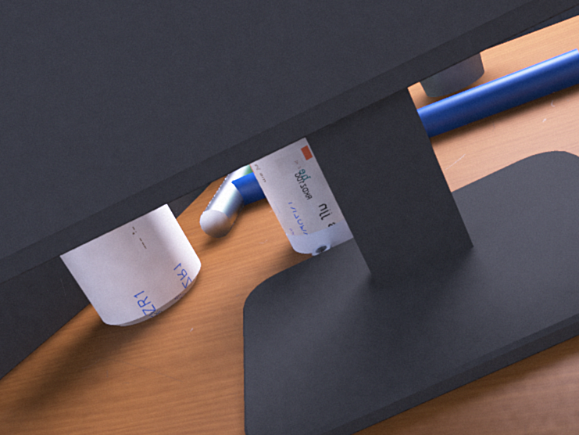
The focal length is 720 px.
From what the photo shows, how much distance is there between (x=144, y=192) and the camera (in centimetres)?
34.6

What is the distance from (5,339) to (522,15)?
0.429 metres

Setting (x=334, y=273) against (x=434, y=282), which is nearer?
(x=434, y=282)

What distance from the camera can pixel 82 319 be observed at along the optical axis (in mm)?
577

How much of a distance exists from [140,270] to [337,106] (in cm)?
22.5

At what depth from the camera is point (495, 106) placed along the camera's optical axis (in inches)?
21.51

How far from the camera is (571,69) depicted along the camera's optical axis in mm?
523

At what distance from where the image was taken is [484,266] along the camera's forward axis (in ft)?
1.172

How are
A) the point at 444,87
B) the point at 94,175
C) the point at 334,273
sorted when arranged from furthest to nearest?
the point at 444,87, the point at 334,273, the point at 94,175

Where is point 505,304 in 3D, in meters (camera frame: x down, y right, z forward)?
(0.039, 0.097, 0.322)

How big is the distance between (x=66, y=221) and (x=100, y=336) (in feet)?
0.669

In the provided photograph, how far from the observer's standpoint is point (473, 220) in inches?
15.91

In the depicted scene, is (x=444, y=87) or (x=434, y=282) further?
(x=444, y=87)

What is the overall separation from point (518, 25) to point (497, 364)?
0.506 ft

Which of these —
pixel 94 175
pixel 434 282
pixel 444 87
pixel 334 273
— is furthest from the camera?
pixel 444 87

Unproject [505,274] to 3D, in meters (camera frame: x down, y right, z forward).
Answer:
(0.027, 0.104, 0.343)

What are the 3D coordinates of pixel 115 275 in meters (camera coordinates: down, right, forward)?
(0.040, -0.121, 0.497)

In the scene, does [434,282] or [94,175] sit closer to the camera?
[94,175]

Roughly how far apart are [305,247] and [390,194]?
13.5 centimetres

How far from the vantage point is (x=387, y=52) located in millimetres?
329

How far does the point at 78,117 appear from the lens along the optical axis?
0.331m

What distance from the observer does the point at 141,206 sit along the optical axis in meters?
0.348
